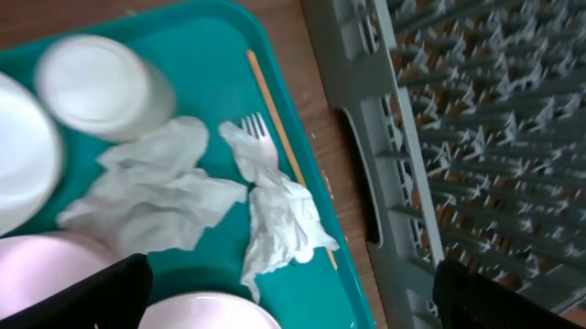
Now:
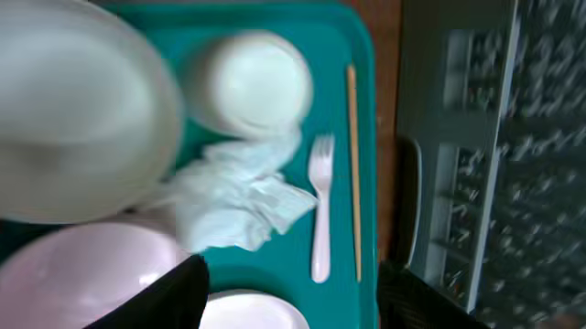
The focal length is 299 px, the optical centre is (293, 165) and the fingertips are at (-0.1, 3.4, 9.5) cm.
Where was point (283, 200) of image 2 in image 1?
[209, 194]
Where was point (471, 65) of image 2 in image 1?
[358, 10]
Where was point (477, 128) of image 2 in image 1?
[379, 71]
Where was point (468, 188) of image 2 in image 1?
[395, 138]
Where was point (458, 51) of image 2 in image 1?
[342, 3]
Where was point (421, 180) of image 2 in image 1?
[360, 145]
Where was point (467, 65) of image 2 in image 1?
[355, 12]
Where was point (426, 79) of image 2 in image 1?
[331, 41]
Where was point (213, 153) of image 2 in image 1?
[106, 160]
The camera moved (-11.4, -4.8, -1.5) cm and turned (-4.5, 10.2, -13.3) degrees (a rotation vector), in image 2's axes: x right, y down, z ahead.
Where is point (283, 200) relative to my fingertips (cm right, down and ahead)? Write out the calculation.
Match in image 1: (209, 194)
Lens distortion: small
Without the rotation = (209, 194) rotated by (4.5, -10.2, 13.3) degrees = (146, 144)
Shift in x = 146 - 283 = -137 px
Pixels from centre = 146 - 293 = -147 px
Depth = (focal length * move right - pixels from centre * move ahead) / shift = (299 * (-11.4) - (-147) * (-1.5)) / (-137) = (-3408.6 - 220.5) / (-137) = -3629.1 / (-137) = 26.5 cm
Right of the camera = (x - centre x) * depth / focal length = (283 - 293) * 26.5 / 299 = -0.9 cm
Down from the camera = (y - centre y) * depth / focal length = (200 - 165) * 26.5 / 299 = 3.1 cm
From the fingertips = (right, down, depth) - fingertips = (-0.9, 3.1, 26.5) - (-0.1, 3.4, 9.5) = (-0.8, -0.3, 17.0) cm
Between the fingers? no
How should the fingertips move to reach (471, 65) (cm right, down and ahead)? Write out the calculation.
Match in image 1: (358, 10)
Lens distortion: small
Without the rotation = (358, 10) rotated by (4.5, -10.2, 13.3) degrees = (342, -2)
Shift in x = 342 - 471 = -129 px
Pixels from centre = 342 - 293 = 49 px
Depth = (focal length * move right - pixels from centre * move ahead) / shift = (299 * (-11.4) - 49 * (-1.5)) / (-129) = (-3408.6 - (-73.5)) / (-129) = -3335.1 / (-129) = 25.9 cm
Right of the camera: about 15.6 cm
Down from the camera: about -8.8 cm
From the fingertips = (right, down, depth) - fingertips = (15.6, -8.8, 25.9) - (-0.1, 3.4, 9.5) = (15.7, -12.2, 16.4) cm
Between the fingers? no
